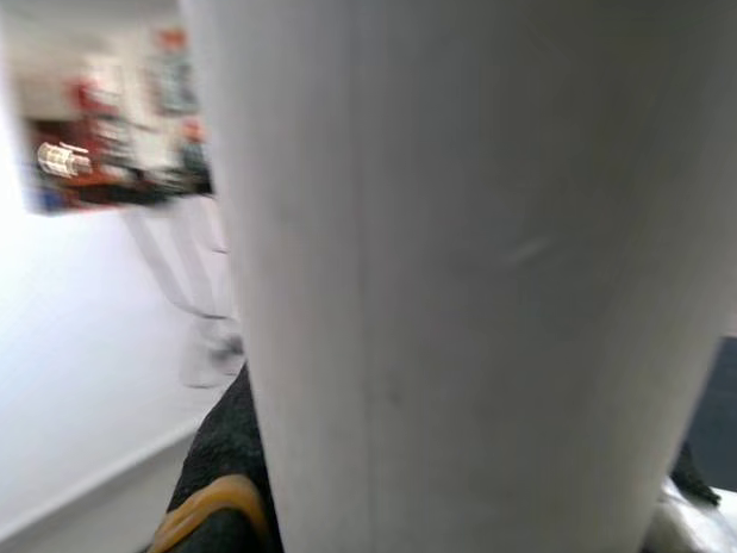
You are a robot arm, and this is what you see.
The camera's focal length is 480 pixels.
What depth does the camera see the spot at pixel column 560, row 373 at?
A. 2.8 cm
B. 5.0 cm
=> B
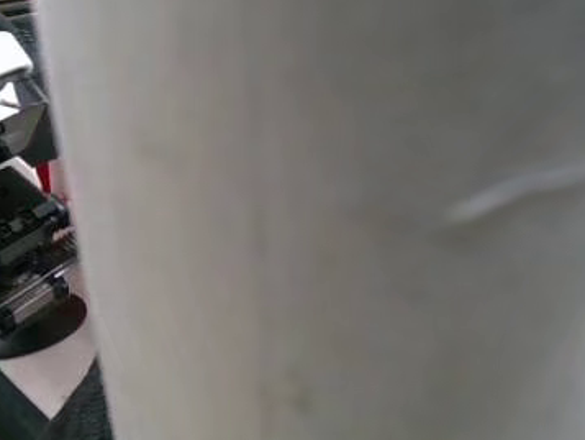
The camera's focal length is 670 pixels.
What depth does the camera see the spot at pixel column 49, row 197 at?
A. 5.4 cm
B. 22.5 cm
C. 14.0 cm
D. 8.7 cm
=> B
